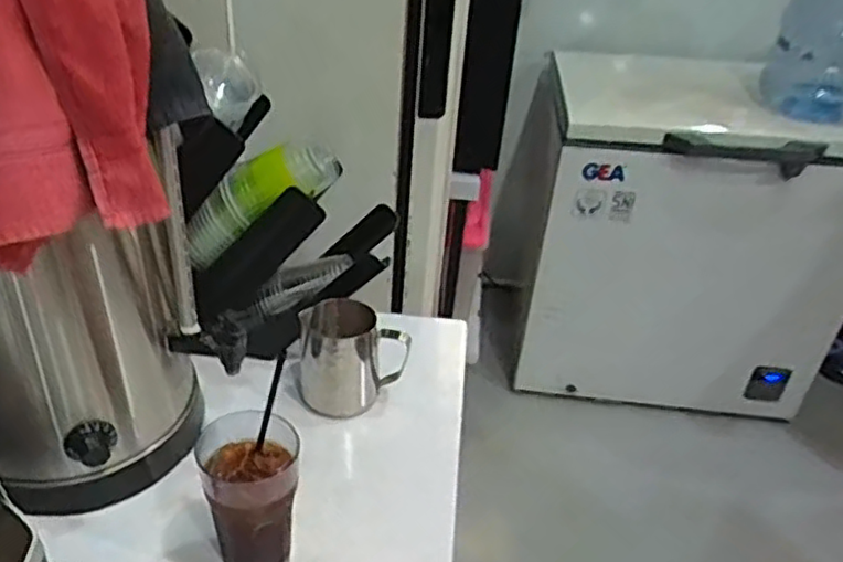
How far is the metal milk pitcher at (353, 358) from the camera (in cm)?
85.7
